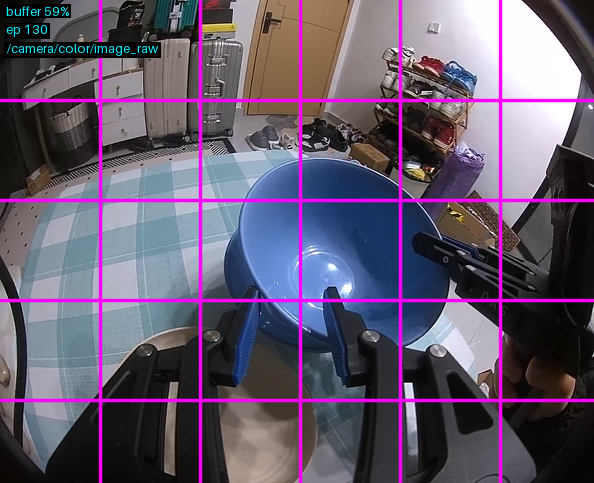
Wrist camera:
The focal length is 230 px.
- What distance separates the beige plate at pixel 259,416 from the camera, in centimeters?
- 21.5cm
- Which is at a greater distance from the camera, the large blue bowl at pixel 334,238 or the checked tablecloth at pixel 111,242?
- The checked tablecloth
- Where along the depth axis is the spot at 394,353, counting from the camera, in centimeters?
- 6.4cm
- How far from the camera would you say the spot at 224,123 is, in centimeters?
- 166.6cm
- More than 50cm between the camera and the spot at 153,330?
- No
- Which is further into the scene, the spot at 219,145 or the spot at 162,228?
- The spot at 219,145
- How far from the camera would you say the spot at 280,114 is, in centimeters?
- 256.0cm
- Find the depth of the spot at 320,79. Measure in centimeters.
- 243.2cm
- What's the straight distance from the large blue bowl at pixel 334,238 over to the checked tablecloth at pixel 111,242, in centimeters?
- 41.7cm
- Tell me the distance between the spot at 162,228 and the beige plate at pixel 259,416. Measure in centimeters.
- 37.4cm
